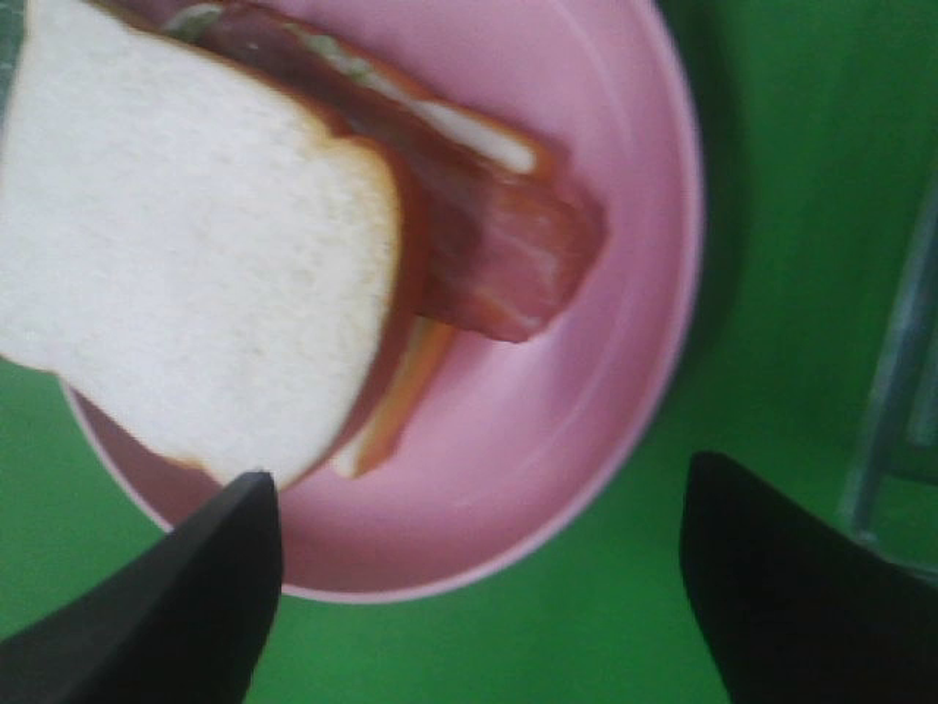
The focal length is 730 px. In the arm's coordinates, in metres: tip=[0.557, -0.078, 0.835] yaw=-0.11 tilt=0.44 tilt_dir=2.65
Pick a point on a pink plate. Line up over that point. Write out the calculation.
Pink plate: pixel (522, 429)
Spot straight below the gripper: (588, 383)
Error right in the picture: about -0.019 m
Error up in the picture: about -0.017 m
Picture right, in the arm's axes = (cos(yaw), sin(yaw)) = (cos(-0.11), sin(-0.11)) = (0.994, -0.110)
Picture up, in the arm's axes = (-sin(yaw), cos(yaw)) = (0.110, 0.994)
Move = error right * picture right + error up * picture up = -0.019 * (0.994, -0.110) + (-0.017) * (0.110, 0.994) = (-0.021, -0.015) m
New position = tip + move = (0.557, -0.078) + (-0.021, -0.015) = (0.536, -0.093) m
Distance to move = sqrt((-0.021)^2 + (-0.015)^2) = 0.026 m
Already lined up (within 0.02 m)? 0.026 >= 0.02, so no
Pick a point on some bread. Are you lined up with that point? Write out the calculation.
Bread: pixel (213, 255)
Spot straight below the gripper: (588, 383)
Error right in the picture: about -0.086 m
Error up in the picture: about 0.034 m
Picture right, in the arm's axes = (cos(yaw), sin(yaw)) = (cos(-0.11), sin(-0.11)) = (0.994, -0.110)
Picture up, in the arm's axes = (-sin(yaw), cos(yaw)) = (0.110, 0.994)
Move = error right * picture right + error up * picture up = -0.086 * (0.994, -0.110) + 0.034 * (0.110, 0.994) = (-0.082, 0.043) m
New position = tip + move = (0.557, -0.078) + (-0.082, 0.043) = (0.475, -0.035) m
Distance to move = sqrt((-0.082)^2 + 0.043^2) = 0.093 m
Lined up (within 0.02 m)? 0.093 >= 0.02, so no
